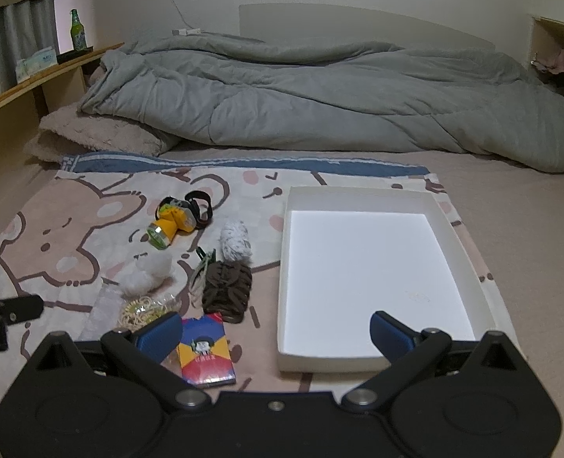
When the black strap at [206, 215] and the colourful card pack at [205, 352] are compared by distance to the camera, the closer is the colourful card pack.
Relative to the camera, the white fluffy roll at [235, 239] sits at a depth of forty-three centimetres.
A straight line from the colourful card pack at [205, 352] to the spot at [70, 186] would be sixty centimetres long.
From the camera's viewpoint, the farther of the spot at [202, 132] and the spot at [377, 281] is the spot at [202, 132].
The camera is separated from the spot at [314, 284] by forty-one centimetres.
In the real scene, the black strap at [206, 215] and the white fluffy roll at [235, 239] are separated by fourteen centimetres, point to point.
